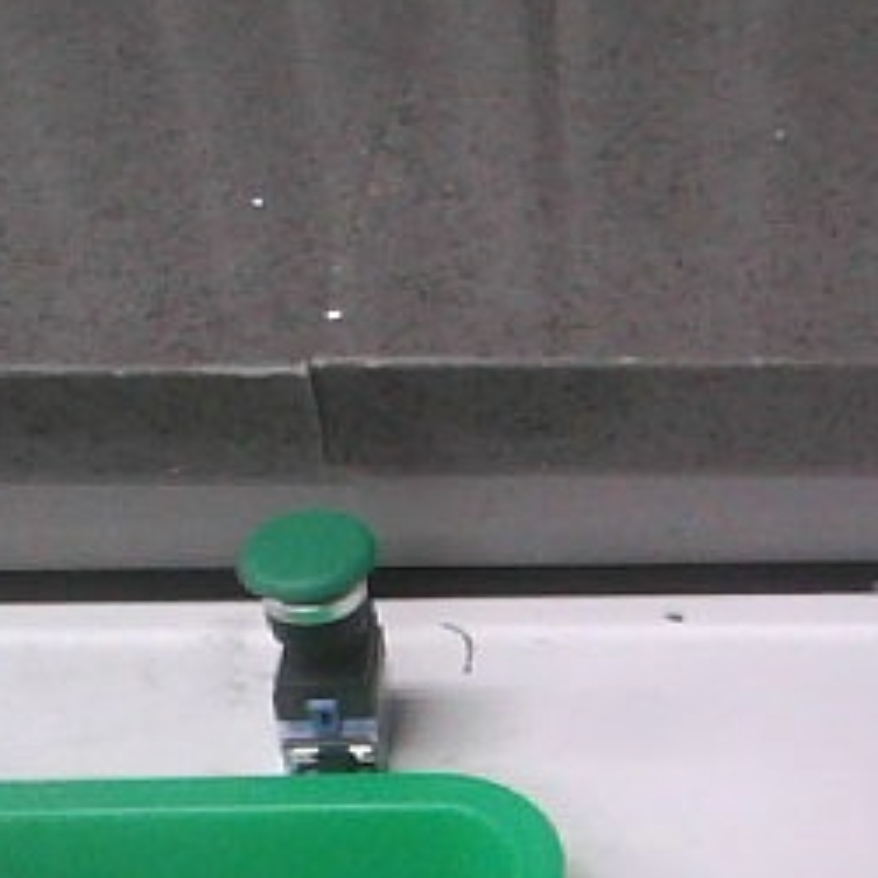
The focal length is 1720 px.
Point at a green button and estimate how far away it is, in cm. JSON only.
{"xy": [313, 554], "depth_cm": 47.9}
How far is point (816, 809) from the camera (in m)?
0.504
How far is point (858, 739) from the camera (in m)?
0.527
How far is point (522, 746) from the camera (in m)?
0.526
